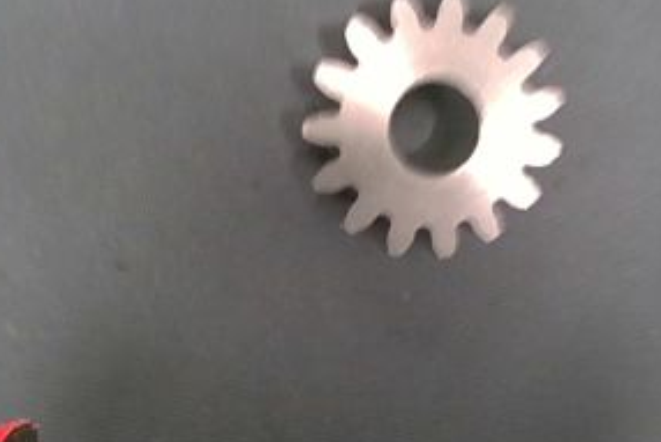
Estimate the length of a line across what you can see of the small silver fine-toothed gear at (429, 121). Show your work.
Physical size: about 4.0 cm
Opposite edges: (344, 31), (506, 202)
Size in pixels = sqrt((506 - 344)^2 + (202 - 31)^2) = 236 px
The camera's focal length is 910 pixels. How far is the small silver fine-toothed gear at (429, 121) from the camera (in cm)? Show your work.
Depth = focal length * physical size / size in pixels = 910 * 4.0 / 236 = 15.4 cm
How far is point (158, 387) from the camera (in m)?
0.174
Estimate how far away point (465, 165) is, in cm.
15.3
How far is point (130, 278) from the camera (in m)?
0.167
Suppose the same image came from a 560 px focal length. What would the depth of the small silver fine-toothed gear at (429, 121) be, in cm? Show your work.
Depth = focal length * physical size / size in pixels = 560 * 4.0 / 236 = 9.5 cm
